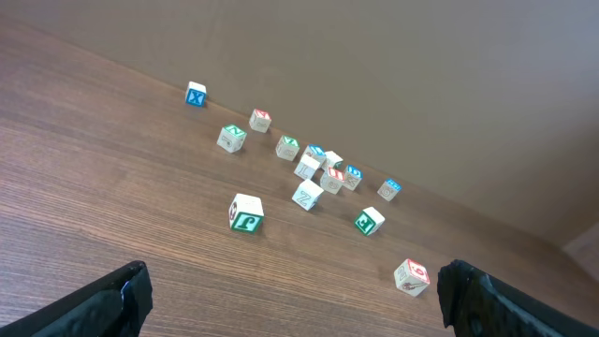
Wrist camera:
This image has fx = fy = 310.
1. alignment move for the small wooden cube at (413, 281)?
right 142 millimetres, down 225 millimetres
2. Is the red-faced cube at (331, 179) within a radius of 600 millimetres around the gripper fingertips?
yes
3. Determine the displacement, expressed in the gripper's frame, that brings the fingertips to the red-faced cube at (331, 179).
right 50 millimetres, down 165 millimetres, forward 376 millimetres
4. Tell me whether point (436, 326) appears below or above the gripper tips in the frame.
below
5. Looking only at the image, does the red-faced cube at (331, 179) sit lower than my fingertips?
no
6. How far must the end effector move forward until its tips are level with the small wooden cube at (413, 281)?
213 millimetres
